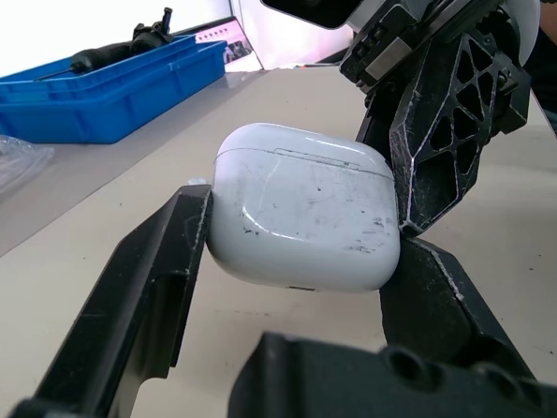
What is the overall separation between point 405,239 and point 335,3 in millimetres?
104

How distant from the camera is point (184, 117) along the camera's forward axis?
47.9cm

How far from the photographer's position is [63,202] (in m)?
0.331

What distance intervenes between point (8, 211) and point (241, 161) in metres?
0.349

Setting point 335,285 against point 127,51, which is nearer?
point 335,285

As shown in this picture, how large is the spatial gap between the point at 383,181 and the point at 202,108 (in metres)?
0.447

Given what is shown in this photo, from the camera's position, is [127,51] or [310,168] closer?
[310,168]

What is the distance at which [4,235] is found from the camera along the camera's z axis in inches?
11.78

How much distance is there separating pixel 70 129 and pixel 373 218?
1.437ft

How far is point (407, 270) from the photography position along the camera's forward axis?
86mm

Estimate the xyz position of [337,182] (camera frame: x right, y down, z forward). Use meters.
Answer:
(0.014, -0.007, 0.091)

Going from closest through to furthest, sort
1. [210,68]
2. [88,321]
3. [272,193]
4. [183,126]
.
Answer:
1. [88,321]
2. [272,193]
3. [183,126]
4. [210,68]

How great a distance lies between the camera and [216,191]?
8.7 cm

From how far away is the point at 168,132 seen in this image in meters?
0.440

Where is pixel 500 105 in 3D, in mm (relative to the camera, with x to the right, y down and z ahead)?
(77, -36, 127)

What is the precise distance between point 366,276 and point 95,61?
0.539 m

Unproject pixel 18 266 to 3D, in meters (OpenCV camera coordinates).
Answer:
(-0.185, 0.041, 0.255)

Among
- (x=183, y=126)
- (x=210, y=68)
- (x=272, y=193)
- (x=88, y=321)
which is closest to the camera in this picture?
(x=88, y=321)

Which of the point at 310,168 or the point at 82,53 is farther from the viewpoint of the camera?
the point at 82,53

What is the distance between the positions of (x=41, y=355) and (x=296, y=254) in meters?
0.169

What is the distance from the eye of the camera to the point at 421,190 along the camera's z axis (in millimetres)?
95

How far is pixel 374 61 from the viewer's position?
0.436 feet

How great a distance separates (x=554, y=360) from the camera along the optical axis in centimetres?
14.3
